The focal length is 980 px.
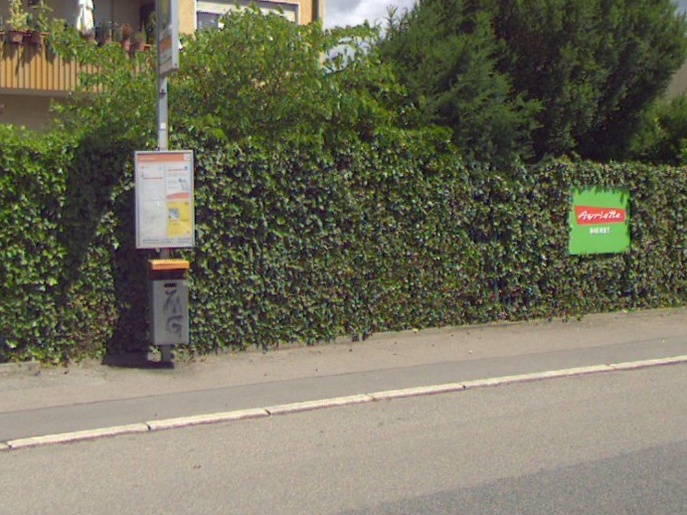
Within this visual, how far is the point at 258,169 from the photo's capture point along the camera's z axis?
9.53 m

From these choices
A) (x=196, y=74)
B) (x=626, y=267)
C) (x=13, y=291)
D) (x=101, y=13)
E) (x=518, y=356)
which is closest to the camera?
(x=13, y=291)

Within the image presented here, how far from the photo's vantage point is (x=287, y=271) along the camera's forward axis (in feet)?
32.5

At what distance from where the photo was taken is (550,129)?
41.4ft

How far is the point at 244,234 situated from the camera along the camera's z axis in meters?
9.61

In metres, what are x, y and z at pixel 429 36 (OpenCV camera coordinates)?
(1.01, -2.53, 11.74)

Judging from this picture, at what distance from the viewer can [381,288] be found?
10.8 meters

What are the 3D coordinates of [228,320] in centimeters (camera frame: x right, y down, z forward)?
(-114, 59, 957)

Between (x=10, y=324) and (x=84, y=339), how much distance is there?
2.40 ft

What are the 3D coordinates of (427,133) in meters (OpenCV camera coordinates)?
(0.91, -1.33, 11.10)

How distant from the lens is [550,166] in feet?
40.8

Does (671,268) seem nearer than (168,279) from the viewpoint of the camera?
No

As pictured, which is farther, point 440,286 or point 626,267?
point 626,267

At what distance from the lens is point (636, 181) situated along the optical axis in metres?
13.5

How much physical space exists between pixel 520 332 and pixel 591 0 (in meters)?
4.33

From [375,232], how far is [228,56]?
2.55 metres

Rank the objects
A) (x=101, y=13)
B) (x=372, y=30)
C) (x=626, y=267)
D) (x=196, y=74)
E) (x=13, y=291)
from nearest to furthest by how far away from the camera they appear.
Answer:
(x=13, y=291)
(x=196, y=74)
(x=372, y=30)
(x=626, y=267)
(x=101, y=13)

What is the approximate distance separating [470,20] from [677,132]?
4.64 m

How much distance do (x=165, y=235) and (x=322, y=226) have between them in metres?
2.01

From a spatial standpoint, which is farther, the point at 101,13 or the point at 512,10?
the point at 101,13

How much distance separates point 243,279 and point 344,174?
157 centimetres

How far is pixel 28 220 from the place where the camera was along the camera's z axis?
818 centimetres

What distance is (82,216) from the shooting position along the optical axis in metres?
8.46
